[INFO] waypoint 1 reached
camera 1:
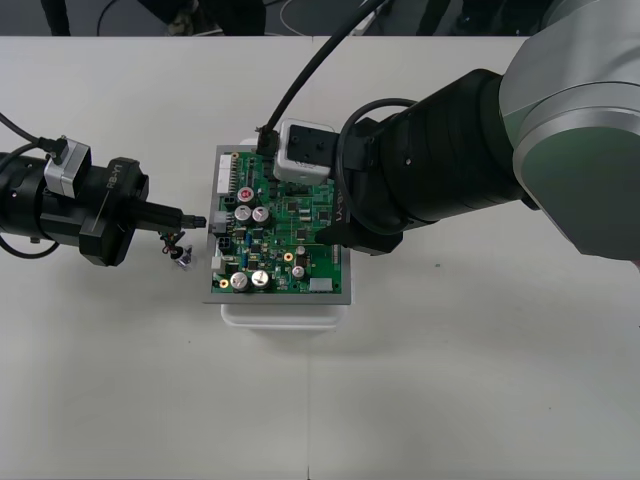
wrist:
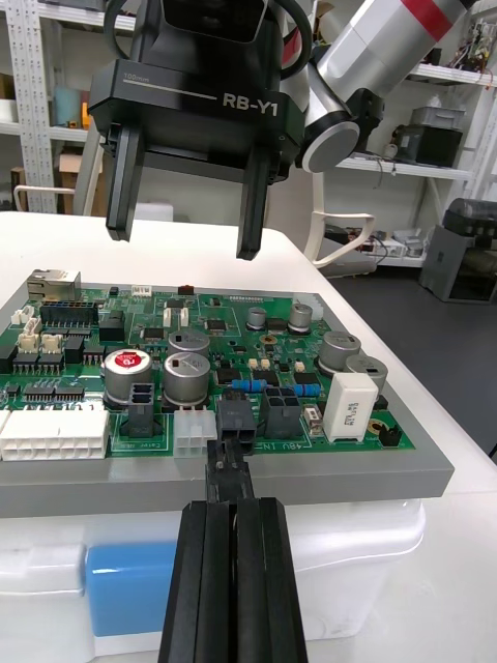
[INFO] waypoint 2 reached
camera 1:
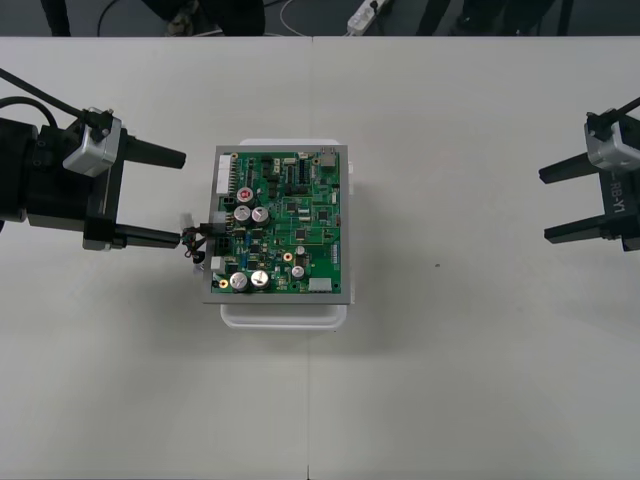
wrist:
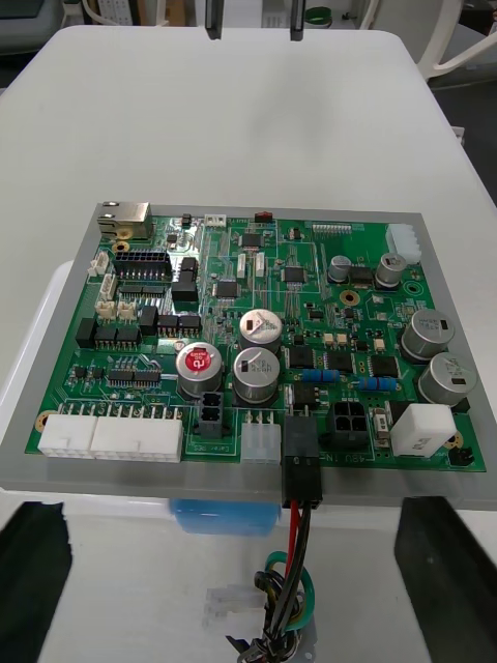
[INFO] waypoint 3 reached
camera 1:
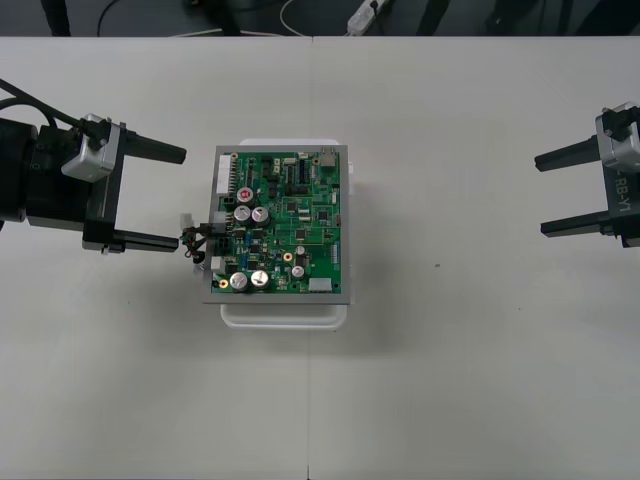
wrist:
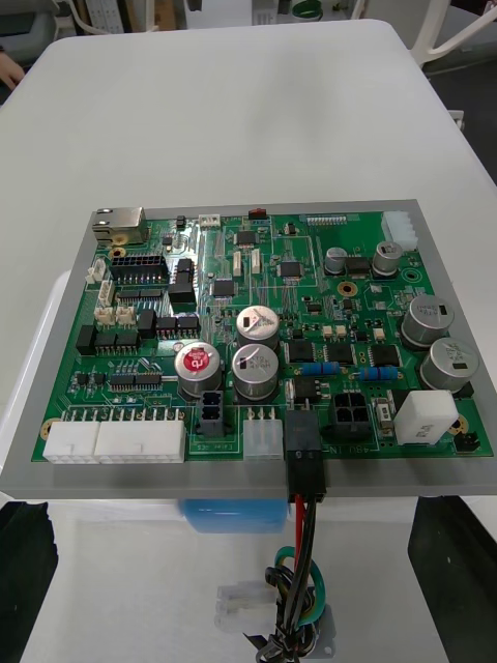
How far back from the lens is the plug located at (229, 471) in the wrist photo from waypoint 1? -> ~11.7 centimetres
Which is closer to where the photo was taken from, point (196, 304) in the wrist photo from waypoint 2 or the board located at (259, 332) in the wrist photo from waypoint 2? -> the board located at (259, 332) in the wrist photo from waypoint 2
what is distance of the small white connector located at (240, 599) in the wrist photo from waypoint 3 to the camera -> ~14.1 centimetres
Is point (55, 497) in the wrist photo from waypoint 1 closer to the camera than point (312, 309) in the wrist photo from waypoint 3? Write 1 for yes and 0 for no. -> 1
